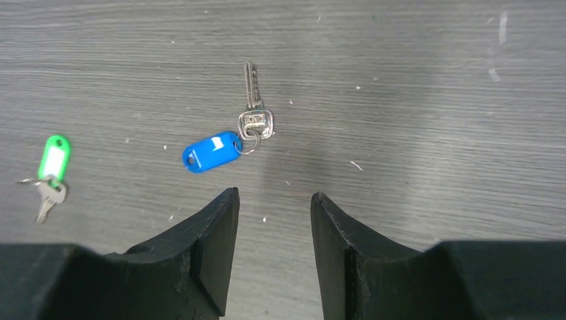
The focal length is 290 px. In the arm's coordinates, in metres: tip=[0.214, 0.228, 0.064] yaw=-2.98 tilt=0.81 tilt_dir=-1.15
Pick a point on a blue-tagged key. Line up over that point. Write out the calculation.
Blue-tagged key: pixel (213, 151)
Where the gripper would land: (294, 181)
Offset right in the picture ≈ -0.057 m
Offset up in the picture ≈ 0.021 m
Picture right, in the arm's axes = (cos(yaw), sin(yaw)) = (cos(-2.98), sin(-2.98)) = (-0.987, -0.161)
Picture up, in the arm's axes = (-sin(yaw), cos(yaw)) = (0.161, -0.987)
Move = offset right × picture right + offset up × picture up = -0.057 × (-0.987, -0.161) + 0.021 × (0.161, -0.987) = (0.060, -0.012) m
New position = tip + move = (0.214, 0.228) + (0.060, -0.012) = (0.274, 0.216) m
Distance to move = √(0.060² + (-0.012)²) = 0.061 m
Lined up before moving (within 0.02 m)? 0.061 ≥ 0.02, so no
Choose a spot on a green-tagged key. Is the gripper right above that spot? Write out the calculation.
Green-tagged key: pixel (53, 159)
Where the gripper would land: (294, 181)
Offset right in the picture ≈ -0.207 m
Offset up in the picture ≈ 0.011 m
Picture right, in the arm's axes = (cos(yaw), sin(yaw)) = (cos(-2.98), sin(-2.98)) = (-0.987, -0.161)
Picture up, in the arm's axes = (-sin(yaw), cos(yaw)) = (0.161, -0.987)
Move = offset right × picture right + offset up × picture up = -0.207 × (-0.987, -0.161) + 0.011 × (0.161, -0.987) = (0.206, 0.022) m
New position = tip + move = (0.214, 0.228) + (0.206, 0.022) = (0.420, 0.250) m
Distance to move = √(0.206² + 0.022²) = 0.207 m
Lined up (within 0.02 m)? 0.207 ≥ 0.02, so no
